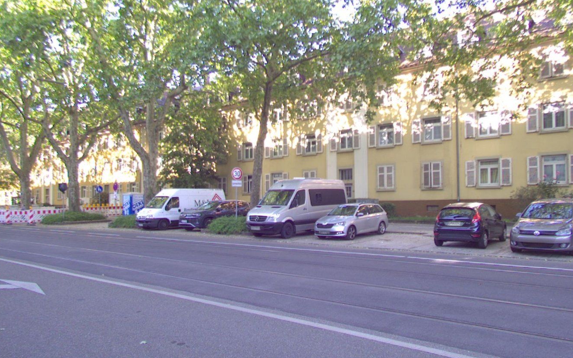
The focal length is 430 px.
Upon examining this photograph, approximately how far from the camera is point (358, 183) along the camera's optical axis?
103 feet

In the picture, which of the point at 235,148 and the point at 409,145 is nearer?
the point at 409,145

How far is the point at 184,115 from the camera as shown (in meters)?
38.9

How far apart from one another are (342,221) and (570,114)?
1516 centimetres

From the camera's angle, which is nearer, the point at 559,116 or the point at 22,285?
the point at 22,285

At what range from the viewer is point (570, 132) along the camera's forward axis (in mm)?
23026

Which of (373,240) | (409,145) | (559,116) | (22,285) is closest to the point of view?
(22,285)

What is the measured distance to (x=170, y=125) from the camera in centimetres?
4057

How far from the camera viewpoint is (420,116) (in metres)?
28.6

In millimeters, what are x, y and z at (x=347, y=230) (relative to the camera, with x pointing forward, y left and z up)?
(17244, -2475, -2003)

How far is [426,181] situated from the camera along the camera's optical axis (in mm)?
27974

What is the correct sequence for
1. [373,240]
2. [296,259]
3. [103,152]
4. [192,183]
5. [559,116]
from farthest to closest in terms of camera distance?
[103,152] > [192,183] > [559,116] > [373,240] > [296,259]

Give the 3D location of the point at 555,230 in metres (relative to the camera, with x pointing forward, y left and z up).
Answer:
(11.64, -7.42, -1.40)

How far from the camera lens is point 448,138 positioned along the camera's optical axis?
27.2 m

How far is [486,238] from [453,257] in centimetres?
320

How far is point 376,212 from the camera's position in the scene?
19014 mm

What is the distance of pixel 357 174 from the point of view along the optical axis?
31371 millimetres

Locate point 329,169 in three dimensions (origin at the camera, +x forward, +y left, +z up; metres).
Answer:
(33.02, -3.31, 0.73)

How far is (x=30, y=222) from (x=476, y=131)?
32724 millimetres

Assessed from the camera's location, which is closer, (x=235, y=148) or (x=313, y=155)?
(x=313, y=155)

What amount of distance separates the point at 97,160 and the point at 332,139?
118ft

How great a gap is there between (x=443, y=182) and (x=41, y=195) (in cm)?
6168

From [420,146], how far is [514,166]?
5.91m
